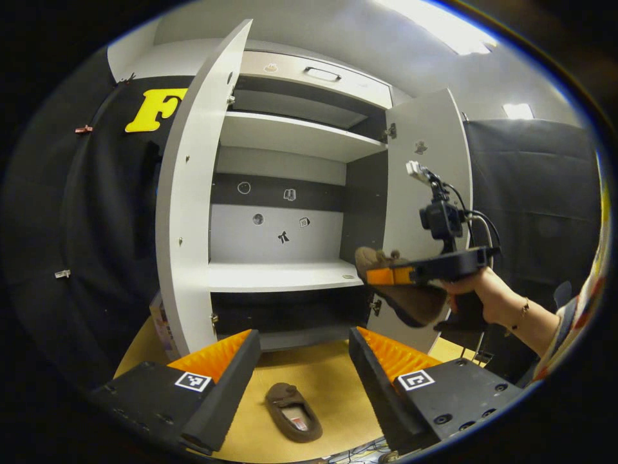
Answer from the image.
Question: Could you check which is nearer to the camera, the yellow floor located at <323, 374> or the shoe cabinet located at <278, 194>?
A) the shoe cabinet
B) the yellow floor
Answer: B) the yellow floor

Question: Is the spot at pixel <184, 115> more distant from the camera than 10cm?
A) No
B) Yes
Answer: B) Yes

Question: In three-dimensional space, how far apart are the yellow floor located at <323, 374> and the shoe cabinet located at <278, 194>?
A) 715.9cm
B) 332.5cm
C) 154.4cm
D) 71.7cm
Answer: D) 71.7cm

